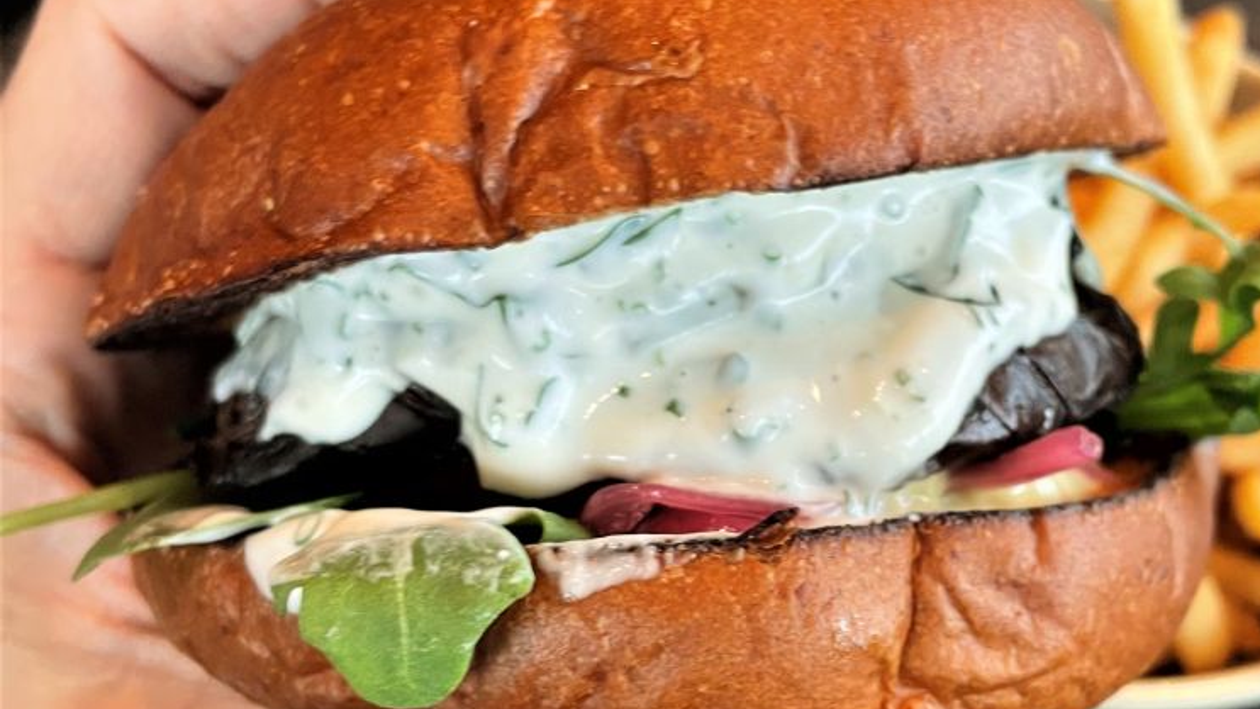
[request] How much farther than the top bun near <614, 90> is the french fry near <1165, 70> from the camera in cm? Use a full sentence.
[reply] The offset in depth of the french fry near <1165, 70> relative to the top bun near <614, 90> is 9.7 centimetres.
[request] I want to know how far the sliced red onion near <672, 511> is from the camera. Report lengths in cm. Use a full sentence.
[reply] The camera depth at the sliced red onion near <672, 511> is 20.9 centimetres.
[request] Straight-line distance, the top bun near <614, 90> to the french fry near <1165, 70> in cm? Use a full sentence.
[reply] The segment joining the top bun near <614, 90> and the french fry near <1165, 70> has a length of 12.4 centimetres.
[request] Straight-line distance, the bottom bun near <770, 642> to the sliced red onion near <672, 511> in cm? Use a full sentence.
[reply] The Euclidean distance from the bottom bun near <770, 642> to the sliced red onion near <672, 511> measures 2.1 centimetres.
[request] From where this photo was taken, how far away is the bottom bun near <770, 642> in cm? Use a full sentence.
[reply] The bottom bun near <770, 642> has a depth from the camera of 19.5 centimetres.
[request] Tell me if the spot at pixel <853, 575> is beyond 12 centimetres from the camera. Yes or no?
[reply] yes
